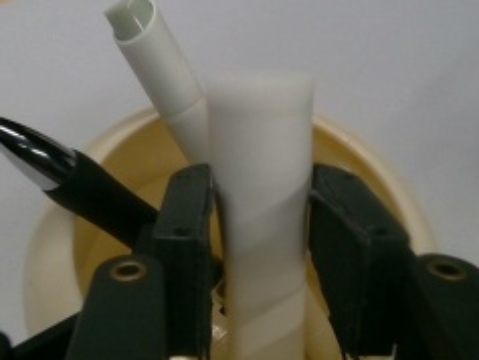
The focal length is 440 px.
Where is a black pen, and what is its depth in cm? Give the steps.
Location: (69, 176)
Endpoints: (52, 197), (84, 155)
Size in the image = sqrt((84 - 52)**2 + (197 - 155)**2) = 53 px
True size ~ 1.0 cm
Depth = focal length * true size / size in the image = 440 * 1.0 / 53 = 8.3 cm
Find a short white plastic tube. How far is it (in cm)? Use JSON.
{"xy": [259, 102], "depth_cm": 7.9}
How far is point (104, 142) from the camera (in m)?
0.115
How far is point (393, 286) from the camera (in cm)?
6.8
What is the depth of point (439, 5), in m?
0.361
